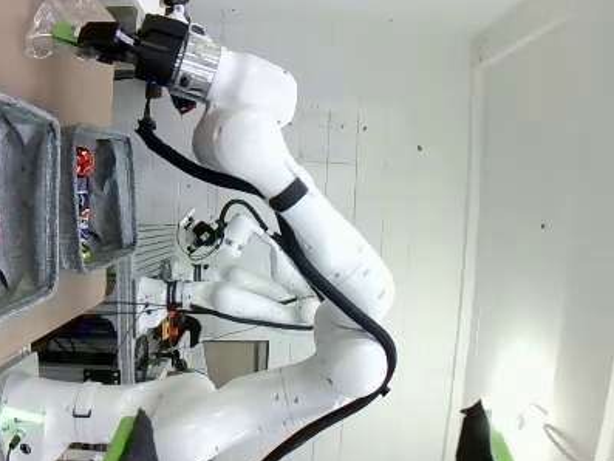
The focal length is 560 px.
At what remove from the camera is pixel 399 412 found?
3.74 meters

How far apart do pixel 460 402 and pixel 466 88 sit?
2180mm

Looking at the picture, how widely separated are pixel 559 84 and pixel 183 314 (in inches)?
84.80

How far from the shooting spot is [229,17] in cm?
359.6

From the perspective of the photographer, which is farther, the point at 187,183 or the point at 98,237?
the point at 187,183

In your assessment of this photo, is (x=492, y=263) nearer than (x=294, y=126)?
Yes

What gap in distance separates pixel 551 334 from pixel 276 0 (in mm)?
2509

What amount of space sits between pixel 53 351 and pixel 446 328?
2.55 m

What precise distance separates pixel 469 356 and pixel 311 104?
78.28 inches

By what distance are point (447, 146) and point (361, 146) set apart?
594 millimetres

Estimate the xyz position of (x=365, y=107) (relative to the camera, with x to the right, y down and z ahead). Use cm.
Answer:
(39.4, -82.1, 367.2)

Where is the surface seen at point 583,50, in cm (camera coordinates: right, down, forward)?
(132.4, -87.9, 237.5)

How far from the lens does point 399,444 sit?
3.75 meters

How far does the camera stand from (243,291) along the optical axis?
2180 mm

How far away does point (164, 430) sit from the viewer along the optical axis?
86.1 cm

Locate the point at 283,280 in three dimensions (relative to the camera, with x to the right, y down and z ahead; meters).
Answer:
(-0.095, 0.207, 2.307)

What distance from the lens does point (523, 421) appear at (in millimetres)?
2763

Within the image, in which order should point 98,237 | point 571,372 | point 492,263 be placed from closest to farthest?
point 98,237, point 571,372, point 492,263

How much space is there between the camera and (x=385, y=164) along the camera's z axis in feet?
12.11

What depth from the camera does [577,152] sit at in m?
2.46

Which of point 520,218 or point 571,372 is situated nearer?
point 571,372

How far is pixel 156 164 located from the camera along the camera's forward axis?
3.67 meters

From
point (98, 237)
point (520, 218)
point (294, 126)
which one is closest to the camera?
point (98, 237)
